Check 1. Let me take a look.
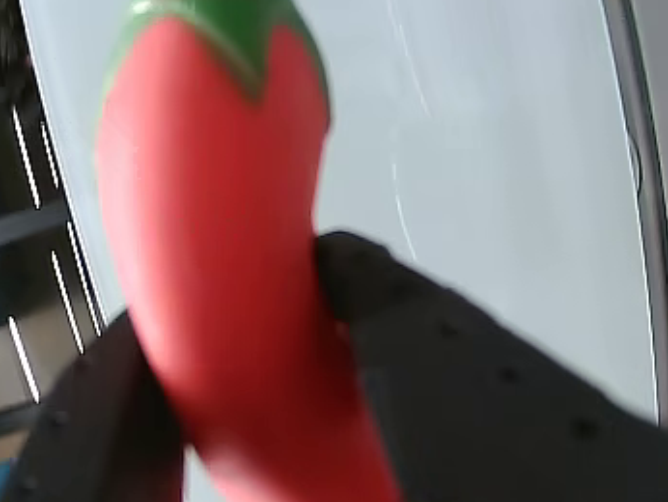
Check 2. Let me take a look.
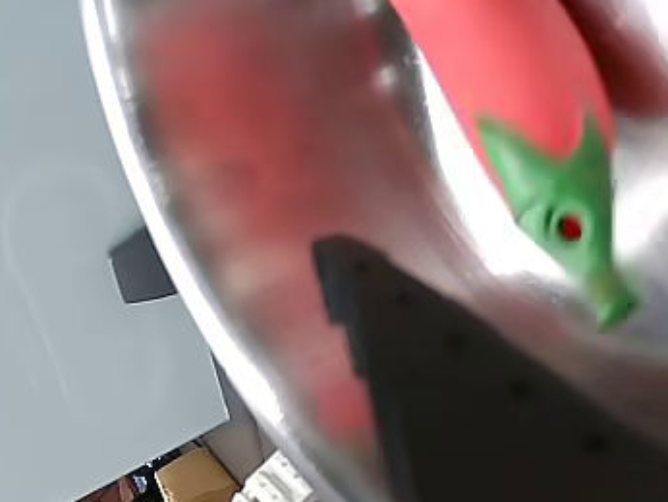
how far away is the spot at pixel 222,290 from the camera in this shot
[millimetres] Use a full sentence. The camera sees the spot at pixel 222,290 at a depth of 246 mm.
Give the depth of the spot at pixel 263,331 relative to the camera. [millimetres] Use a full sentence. From the lens, the spot at pixel 263,331 is about 244 mm away.
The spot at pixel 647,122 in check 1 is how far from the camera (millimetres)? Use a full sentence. The spot at pixel 647,122 in check 1 sits 517 mm from the camera.
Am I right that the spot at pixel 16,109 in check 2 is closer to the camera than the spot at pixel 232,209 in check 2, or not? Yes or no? no
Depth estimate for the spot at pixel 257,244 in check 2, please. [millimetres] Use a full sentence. From the lens, the spot at pixel 257,244 in check 2 is about 250 mm away.
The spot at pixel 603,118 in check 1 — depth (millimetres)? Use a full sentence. The spot at pixel 603,118 in check 1 has a depth from the camera of 528 mm.
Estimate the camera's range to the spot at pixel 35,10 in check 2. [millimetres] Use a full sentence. The distance between the camera and the spot at pixel 35,10 in check 2 comes out to 407 mm.
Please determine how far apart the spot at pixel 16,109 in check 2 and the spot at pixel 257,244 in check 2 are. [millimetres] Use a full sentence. The spot at pixel 257,244 in check 2 lies at a distance from the spot at pixel 16,109 in check 2 of about 248 mm.
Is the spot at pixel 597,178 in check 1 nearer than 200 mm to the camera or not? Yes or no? no
